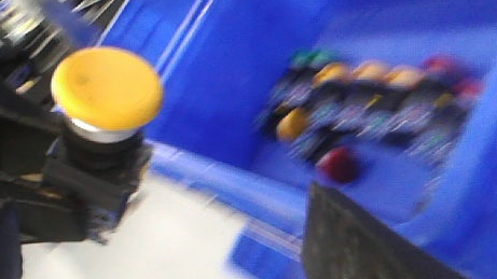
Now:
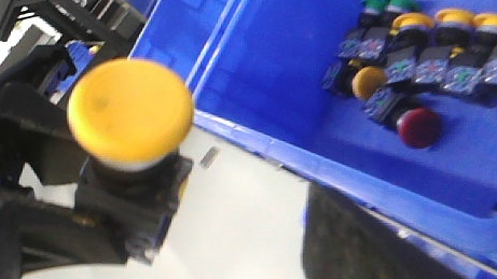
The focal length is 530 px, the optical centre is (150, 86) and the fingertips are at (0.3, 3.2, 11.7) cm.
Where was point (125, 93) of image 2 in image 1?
[104, 73]
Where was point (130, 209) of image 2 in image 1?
[96, 184]
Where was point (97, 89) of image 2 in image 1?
[79, 68]
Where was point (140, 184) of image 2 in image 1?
[108, 160]
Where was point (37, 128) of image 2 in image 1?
[4, 114]
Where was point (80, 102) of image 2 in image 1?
[63, 77]
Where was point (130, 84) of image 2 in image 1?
[109, 66]
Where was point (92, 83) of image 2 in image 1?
[74, 63]
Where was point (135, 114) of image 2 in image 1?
[109, 89]
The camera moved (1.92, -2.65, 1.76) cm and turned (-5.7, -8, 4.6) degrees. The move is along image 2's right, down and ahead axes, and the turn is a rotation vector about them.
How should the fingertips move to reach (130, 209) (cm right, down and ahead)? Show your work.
Same point in image 1: (96, 184)
Lens distortion: small
Corrected for the turn = (96, 184) rotated by (5.7, 8, -4.6) degrees = (176, 131)
Disparity in y = 131 - 209 = -78 px
Pixels from centre = 131 - 86 = 45 px
Depth = (focal length * move down - pixels from centre * move ahead) / disparity = (530 * (-2.65) - 45 * 1.76) / (-78) = (-1404.5 - 79.2) / (-78) = -1483.7 / (-78) = 19.0 cm
Right of the camera = (x - centre x) * depth / focal length = (130 - 150) * 19.0 / 530 = -0.7 cm
Down from the camera = (y - centre y) * depth / focal length = (209 - 86) * 19.0 / 530 = 4.4 cm
From the fingertips = (right, down, depth) - fingertips = (-0.7, 4.4, 19.0) - (0.3, 3.2, 11.7) = (-1.0, 1.2, 7.3) cm
Between the fingers? no
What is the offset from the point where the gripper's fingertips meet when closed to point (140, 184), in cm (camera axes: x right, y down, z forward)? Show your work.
Same point in image 1: (108, 160)
Lens distortion: small
Corrected for the turn = (108, 160) rotated by (5.7, 8, -4.6) degrees = (186, 107)
Disparity in y = 107 - 184 = -77 px
Pixels from centre = 107 - 86 = 21 px
Depth = (focal length * move down - pixels from centre * move ahead) / disparity = (530 * (-2.65) - 21 * 1.76) / (-77) = (-1404.5 - 36.96) / (-77) = -1441.46 / (-77) = 18.7 cm
Right of the camera = (x - centre x) * depth / focal length = (140 - 150) * 18.7 / 530 = -0.4 cm
Down from the camera = (y - centre y) * depth / focal length = (184 - 86) * 18.7 / 530 = 3.5 cm
From the fingertips = (right, down, depth) - fingertips = (-0.4, 3.5, 18.7) - (0.3, 3.2, 11.7) = (-0.7, 0.3, 7.0) cm
Between the fingers? no
